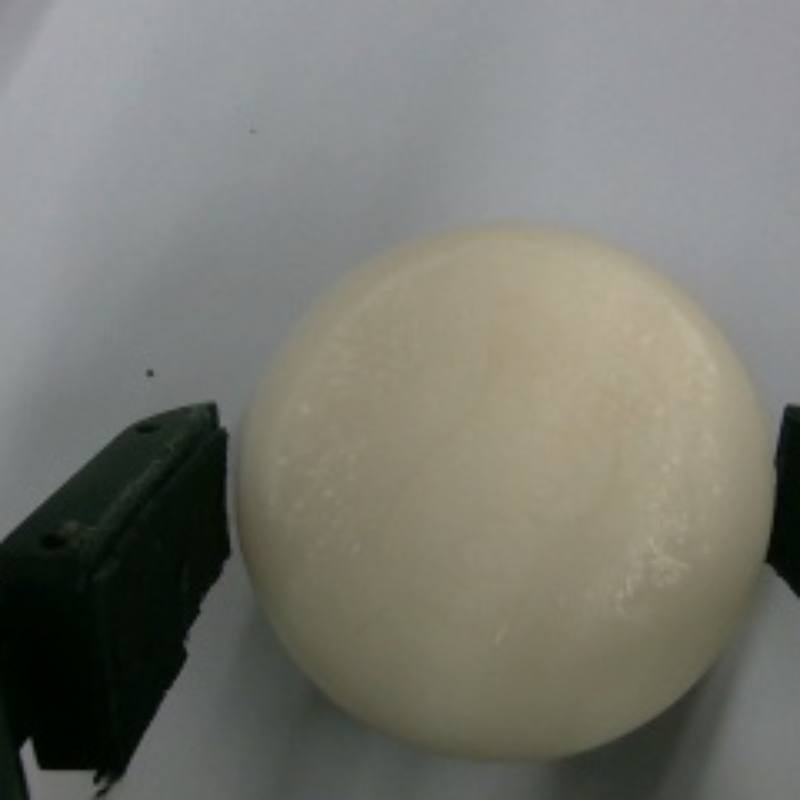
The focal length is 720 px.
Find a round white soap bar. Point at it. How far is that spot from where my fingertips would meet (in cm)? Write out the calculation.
Where the fingertips would meet: pixel (499, 441), depth ≈ 11.2 cm
Round white soap bar: pixel (505, 475), depth ≈ 8.2 cm
Forward = object depth - fingertip depth = 8.2 - 11.2 = -3.0 cm
Right of the fingertips ≈ -0.2 cm
Down from the fingertips ≈ 0.2 cm
Straight-line distance = √(forward² + right² + down²) = √((-3.0)² + (-0.2)² + 0.2²) = 3.0 cm
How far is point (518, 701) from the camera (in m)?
0.08
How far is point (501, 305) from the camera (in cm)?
8.6
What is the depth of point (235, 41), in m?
0.13
